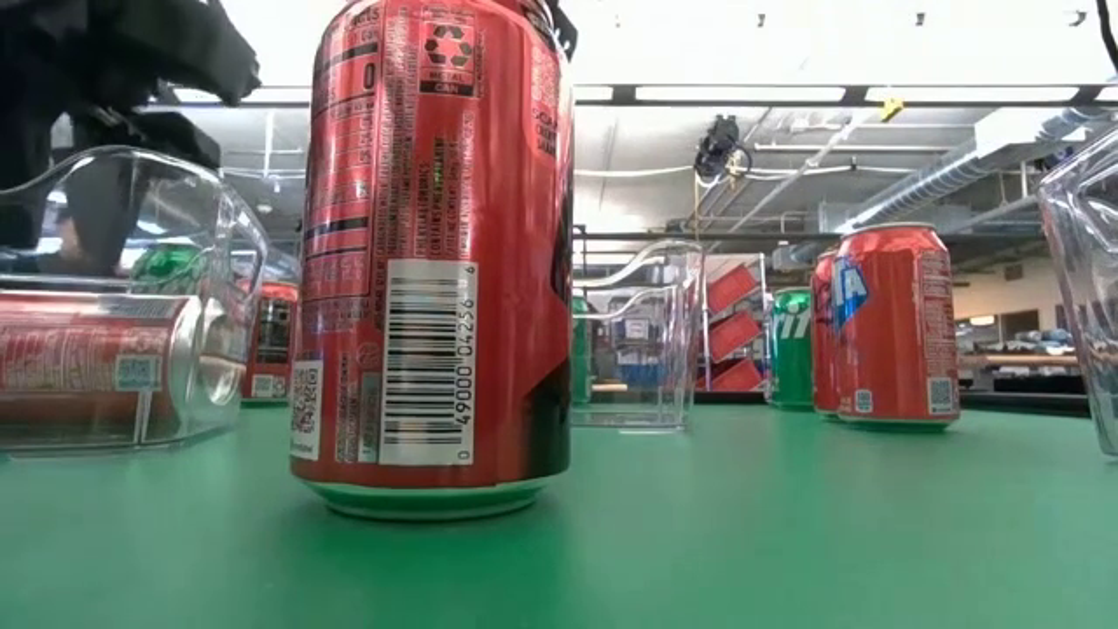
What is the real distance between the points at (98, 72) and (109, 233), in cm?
8.2
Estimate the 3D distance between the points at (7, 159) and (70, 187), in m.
0.071
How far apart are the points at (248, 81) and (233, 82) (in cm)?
1.9
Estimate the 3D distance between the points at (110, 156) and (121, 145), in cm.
0.8
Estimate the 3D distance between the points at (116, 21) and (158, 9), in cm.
1.9
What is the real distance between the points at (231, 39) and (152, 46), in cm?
3.5
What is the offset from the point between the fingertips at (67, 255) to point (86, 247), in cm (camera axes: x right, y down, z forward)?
-1.1, -0.7, 2.4
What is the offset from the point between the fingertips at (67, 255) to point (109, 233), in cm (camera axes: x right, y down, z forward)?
-0.1, -1.5, 2.7
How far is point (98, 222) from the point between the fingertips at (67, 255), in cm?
3.5
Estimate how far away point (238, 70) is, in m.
0.297
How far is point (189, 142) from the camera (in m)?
0.339
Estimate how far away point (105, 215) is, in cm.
30.3
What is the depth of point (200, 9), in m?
0.268
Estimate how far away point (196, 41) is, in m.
0.267
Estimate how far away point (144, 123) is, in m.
0.336
